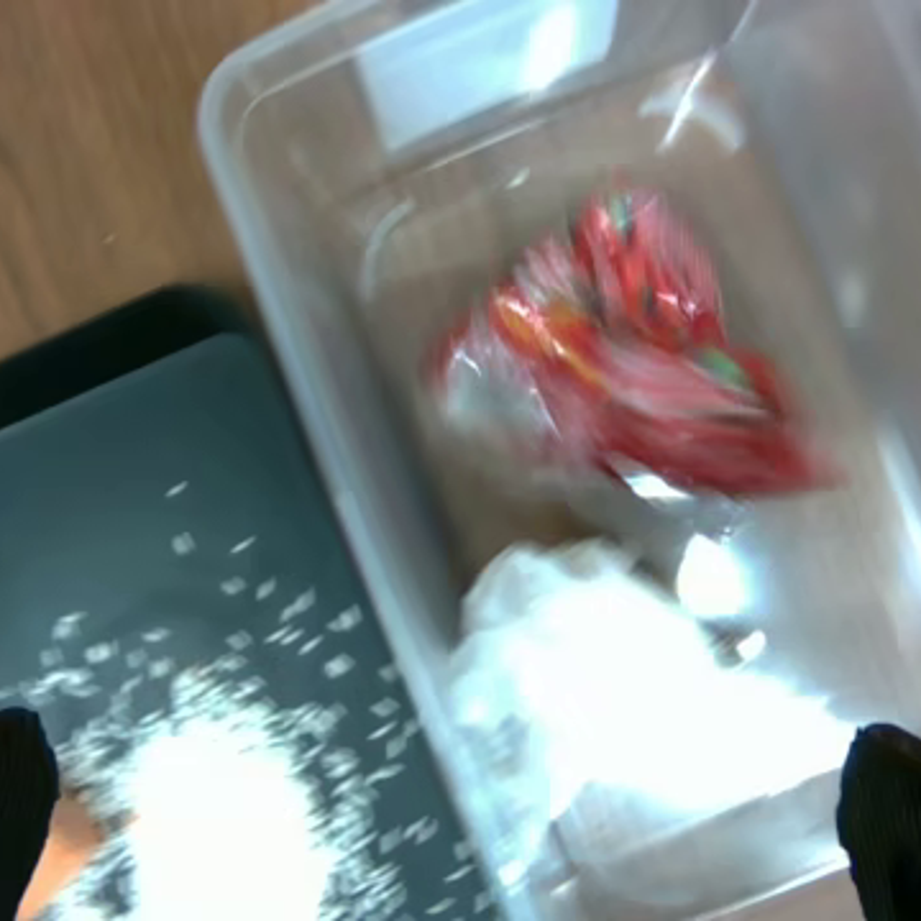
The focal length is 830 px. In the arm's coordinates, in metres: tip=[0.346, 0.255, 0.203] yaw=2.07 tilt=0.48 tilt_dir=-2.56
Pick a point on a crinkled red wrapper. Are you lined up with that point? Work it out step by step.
Crinkled red wrapper: at (592, 379)
Where the gripper would land: (469, 595)
Error right in the image ≈ 0.038 m
Error up in the image ≈ 0.063 m
Image right, in the arm's axes = (cos(yaw), sin(yaw)) = (cos(2.07), sin(2.07)) = (-0.479, 0.878)
Image up, in the arm's axes = (-sin(yaw), cos(yaw)) = (-0.878, -0.479)
Move = error right × image right + error up × image up = 0.038 × (-0.479, 0.878) + 0.063 × (-0.878, -0.479) = (-0.074, 0.003) m
Goal = tip + move = (0.346, 0.255) + (-0.074, 0.003) = (0.272, 0.258) m
Length of the move = √((-0.074)² + 0.003²) = 0.074 m
Lined up (within 0.02 m)? 0.074 ≥ 0.02, so no
